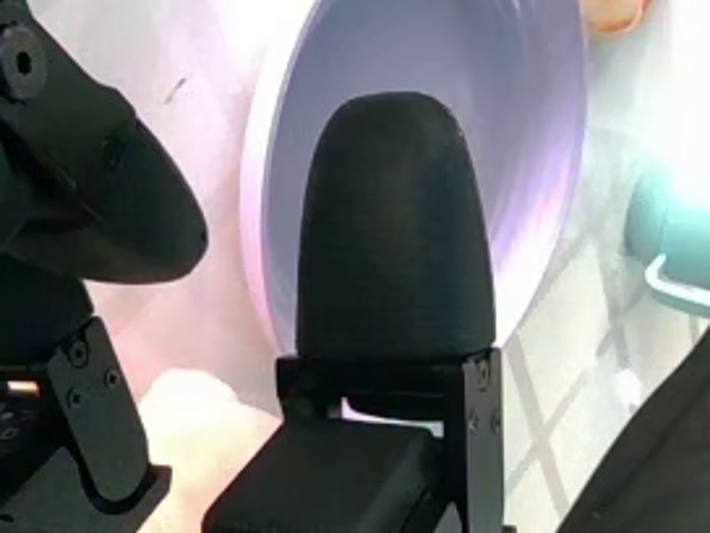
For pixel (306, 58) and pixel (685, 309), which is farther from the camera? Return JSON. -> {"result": "pixel (685, 309)"}
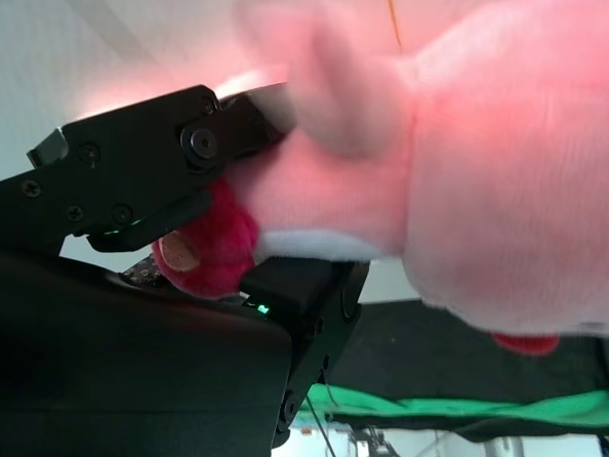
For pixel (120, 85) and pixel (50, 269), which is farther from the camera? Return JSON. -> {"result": "pixel (120, 85)"}
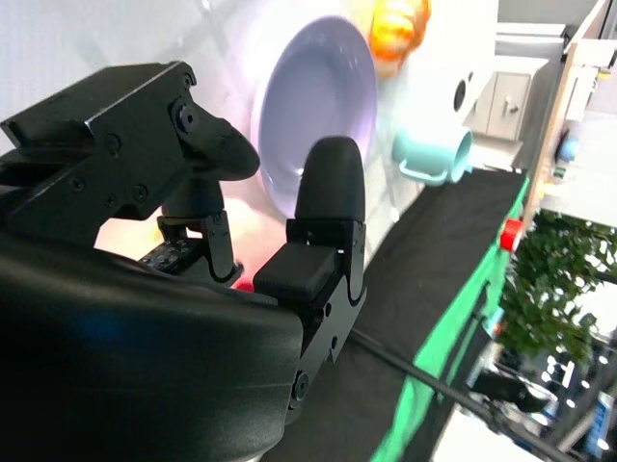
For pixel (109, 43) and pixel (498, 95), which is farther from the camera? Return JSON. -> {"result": "pixel (498, 95)"}
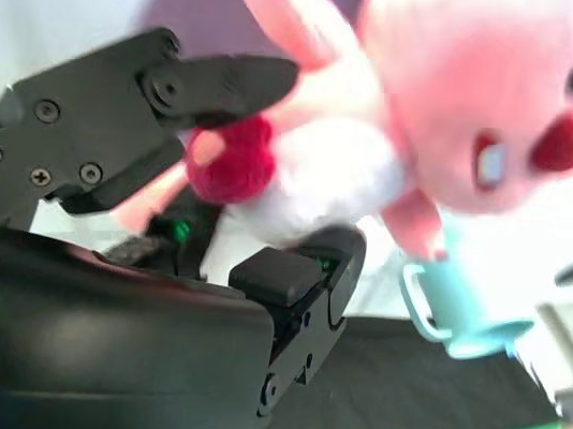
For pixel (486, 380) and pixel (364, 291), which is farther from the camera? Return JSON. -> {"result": "pixel (486, 380)"}
